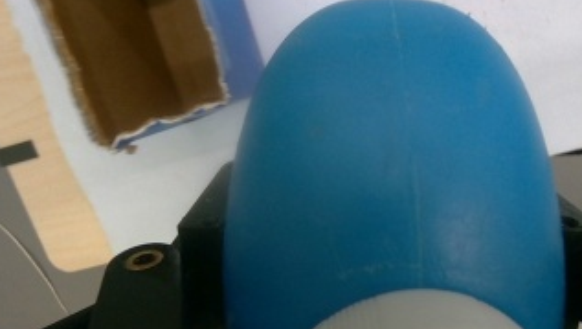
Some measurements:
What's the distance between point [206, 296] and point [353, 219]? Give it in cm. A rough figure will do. ~4 cm
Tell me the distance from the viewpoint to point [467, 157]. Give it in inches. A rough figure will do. It's 3 in away.
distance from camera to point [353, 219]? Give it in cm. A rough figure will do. 7 cm.
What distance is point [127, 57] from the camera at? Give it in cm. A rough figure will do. Looks like 34 cm.
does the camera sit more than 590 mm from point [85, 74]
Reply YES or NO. NO
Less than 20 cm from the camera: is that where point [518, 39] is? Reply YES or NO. NO
